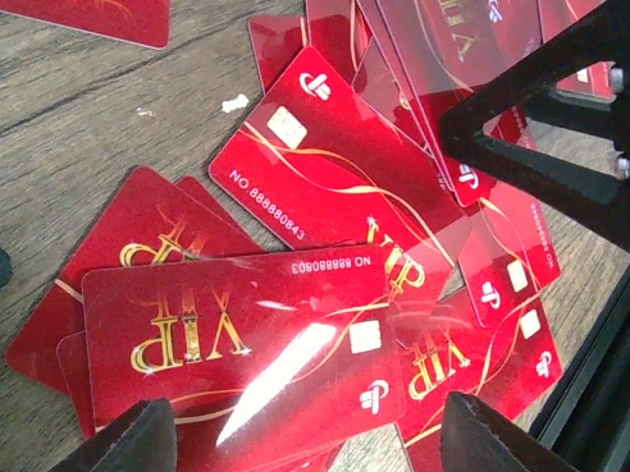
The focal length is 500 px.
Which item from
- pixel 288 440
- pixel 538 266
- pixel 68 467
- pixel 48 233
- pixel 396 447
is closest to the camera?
pixel 68 467

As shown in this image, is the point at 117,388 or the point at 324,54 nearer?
the point at 117,388

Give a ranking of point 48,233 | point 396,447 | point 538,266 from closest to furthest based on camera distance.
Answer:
point 48,233 < point 396,447 < point 538,266

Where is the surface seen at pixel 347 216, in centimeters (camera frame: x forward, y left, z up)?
(15.2, -1.0, 0.6)

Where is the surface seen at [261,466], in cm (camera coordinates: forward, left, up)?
(12.8, 1.4, -5.9)

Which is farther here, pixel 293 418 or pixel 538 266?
pixel 538 266

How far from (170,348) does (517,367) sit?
0.437 ft

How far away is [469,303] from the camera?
0.583 ft

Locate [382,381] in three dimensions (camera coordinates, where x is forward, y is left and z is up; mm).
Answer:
(151, -20, -44)

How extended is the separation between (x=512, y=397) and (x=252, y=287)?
11.5cm

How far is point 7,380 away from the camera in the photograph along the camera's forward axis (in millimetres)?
102

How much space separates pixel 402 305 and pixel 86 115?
105mm

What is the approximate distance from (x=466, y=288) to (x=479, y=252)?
1.5cm

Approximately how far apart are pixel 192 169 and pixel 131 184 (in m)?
0.017

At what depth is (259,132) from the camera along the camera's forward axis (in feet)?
0.458

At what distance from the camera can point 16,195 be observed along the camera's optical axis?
107 millimetres

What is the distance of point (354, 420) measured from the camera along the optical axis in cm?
14.4

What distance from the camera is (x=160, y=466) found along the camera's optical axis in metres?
0.087

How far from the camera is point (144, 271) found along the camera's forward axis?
0.385 ft

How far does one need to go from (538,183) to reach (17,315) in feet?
0.459

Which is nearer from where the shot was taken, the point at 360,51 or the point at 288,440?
the point at 288,440

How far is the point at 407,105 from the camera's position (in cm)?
17.0

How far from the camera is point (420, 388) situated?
16.2cm
